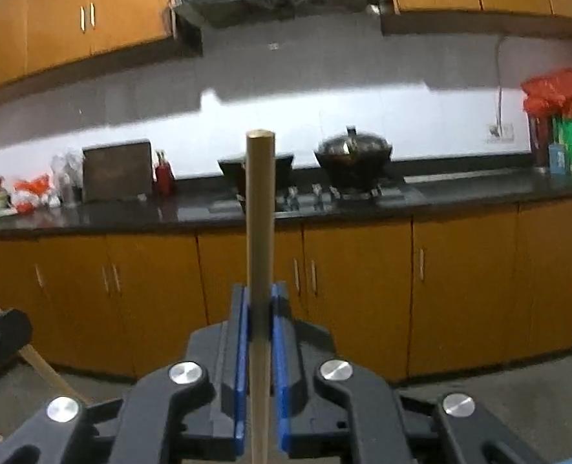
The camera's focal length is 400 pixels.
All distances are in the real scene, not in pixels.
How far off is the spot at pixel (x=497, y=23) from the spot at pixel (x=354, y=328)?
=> About 1.51 m.
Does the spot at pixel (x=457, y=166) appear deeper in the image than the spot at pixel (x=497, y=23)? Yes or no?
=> Yes.
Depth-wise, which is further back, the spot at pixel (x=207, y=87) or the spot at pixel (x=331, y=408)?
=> The spot at pixel (x=207, y=87).
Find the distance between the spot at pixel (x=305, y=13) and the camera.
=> About 1.70 m.
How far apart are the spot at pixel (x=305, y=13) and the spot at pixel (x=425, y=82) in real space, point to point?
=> About 0.68 m.
